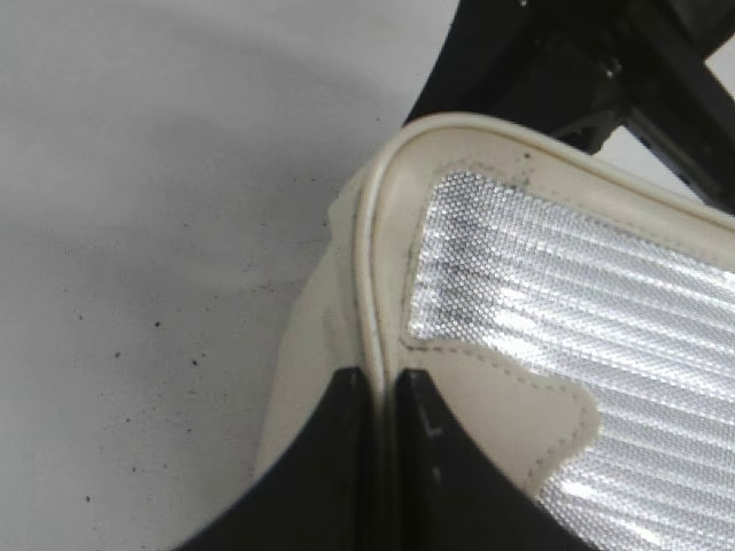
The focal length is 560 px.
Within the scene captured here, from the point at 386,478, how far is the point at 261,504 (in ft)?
0.112

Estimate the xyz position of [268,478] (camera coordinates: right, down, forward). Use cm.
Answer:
(-1.4, 3.0, 7.8)

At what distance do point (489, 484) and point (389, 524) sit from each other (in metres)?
0.029

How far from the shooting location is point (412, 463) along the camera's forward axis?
0.290 ft

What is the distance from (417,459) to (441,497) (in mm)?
12

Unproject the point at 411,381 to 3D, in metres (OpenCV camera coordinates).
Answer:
(0.008, 0.024, 0.109)

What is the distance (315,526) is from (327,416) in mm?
30

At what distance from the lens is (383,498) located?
0.099 meters

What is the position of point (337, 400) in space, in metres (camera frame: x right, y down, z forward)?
(-0.006, 0.025, 0.101)

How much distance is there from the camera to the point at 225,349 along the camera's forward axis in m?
0.215

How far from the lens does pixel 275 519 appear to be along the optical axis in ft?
0.223

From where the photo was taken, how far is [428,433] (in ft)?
0.295

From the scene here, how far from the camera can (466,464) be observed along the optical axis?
0.082 meters

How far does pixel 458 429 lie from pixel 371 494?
21mm

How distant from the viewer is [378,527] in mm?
98

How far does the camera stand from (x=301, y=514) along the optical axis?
0.226ft

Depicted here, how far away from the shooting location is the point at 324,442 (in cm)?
8.7
